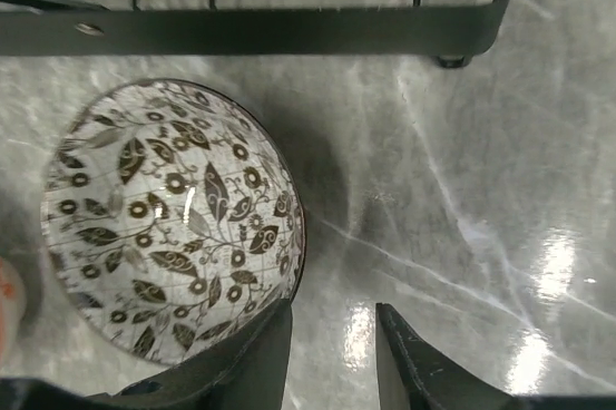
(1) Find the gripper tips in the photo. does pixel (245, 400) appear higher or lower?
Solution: Pixel (245, 400) is lower in the photo.
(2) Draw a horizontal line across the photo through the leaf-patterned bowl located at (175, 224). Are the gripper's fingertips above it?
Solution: No.
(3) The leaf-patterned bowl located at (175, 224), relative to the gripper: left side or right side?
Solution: Left.
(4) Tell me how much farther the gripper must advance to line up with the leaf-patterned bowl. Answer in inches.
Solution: 2.9 inches or so.
